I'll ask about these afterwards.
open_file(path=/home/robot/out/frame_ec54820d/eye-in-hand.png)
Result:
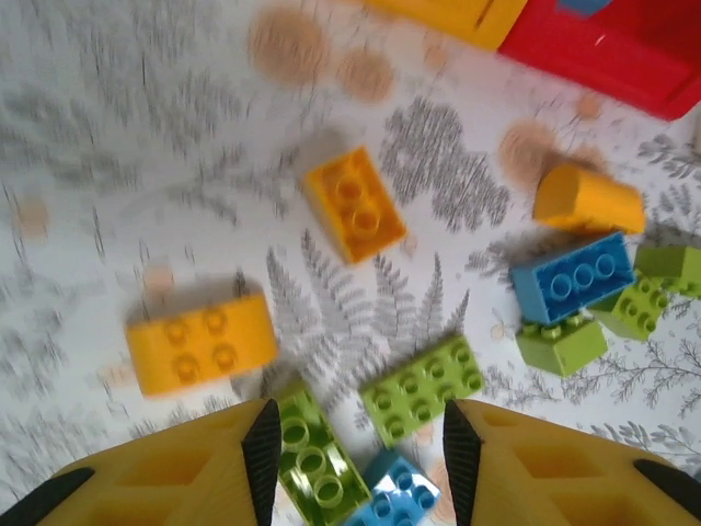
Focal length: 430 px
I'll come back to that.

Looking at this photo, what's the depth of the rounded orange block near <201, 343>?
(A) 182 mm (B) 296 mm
A
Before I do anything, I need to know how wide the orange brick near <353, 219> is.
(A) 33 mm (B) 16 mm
A
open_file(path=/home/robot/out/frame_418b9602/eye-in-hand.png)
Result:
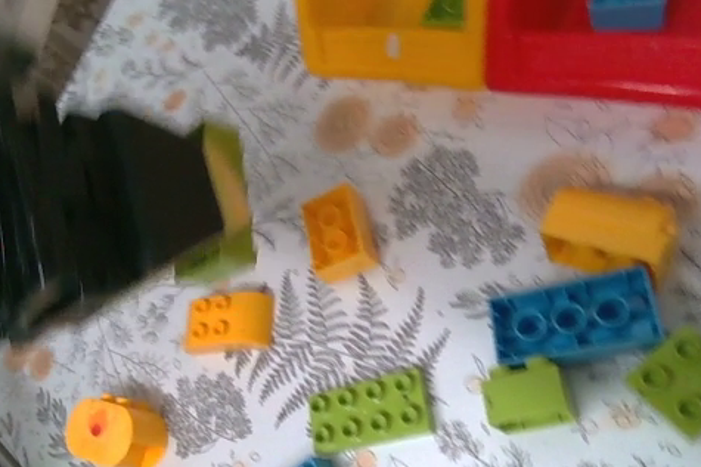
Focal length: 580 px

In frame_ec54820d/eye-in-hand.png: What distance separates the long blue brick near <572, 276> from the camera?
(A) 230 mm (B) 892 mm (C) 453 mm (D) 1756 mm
A
